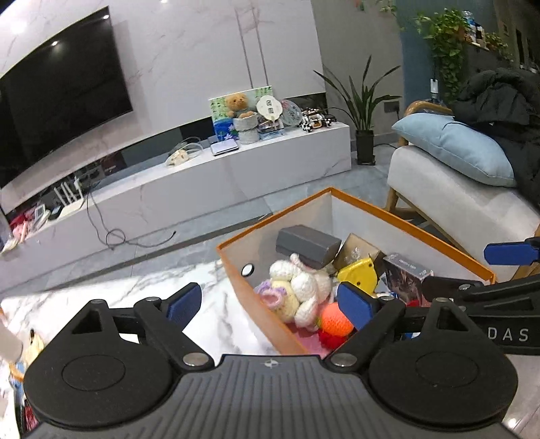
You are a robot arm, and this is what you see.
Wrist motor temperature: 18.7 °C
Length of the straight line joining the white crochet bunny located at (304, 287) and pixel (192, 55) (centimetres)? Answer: It comes to 143.1 cm.
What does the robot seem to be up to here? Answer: It seems to be reaching toward an open box of toys and other small items, perhaps to pick something out or put something in.
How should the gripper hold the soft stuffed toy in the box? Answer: Gently, around its body, without squashing it.
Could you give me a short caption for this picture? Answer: A black robotic gripper hovers near an open box of mixed items in a living room.
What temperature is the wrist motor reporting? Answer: The wrist motor is reporting 18.7 °C.
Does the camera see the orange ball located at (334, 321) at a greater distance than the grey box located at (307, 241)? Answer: nope
